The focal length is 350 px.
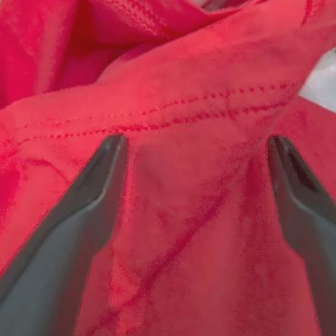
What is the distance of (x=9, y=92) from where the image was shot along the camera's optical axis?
0.137 meters

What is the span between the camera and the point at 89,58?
138 mm

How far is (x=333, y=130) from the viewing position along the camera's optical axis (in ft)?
0.457

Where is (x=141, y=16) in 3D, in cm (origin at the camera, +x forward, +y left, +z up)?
(12.0, 0.9, 5.5)

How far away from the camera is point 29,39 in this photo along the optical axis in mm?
129

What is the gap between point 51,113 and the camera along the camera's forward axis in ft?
0.396

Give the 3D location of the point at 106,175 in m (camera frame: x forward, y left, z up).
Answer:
(0.090, 0.015, -0.002)

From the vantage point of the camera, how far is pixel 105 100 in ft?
0.367

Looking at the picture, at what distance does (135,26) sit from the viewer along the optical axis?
0.123 m

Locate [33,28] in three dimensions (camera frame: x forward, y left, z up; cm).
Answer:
(12.7, 5.0, 5.2)

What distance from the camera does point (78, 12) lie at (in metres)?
0.124

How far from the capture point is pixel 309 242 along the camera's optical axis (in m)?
0.079
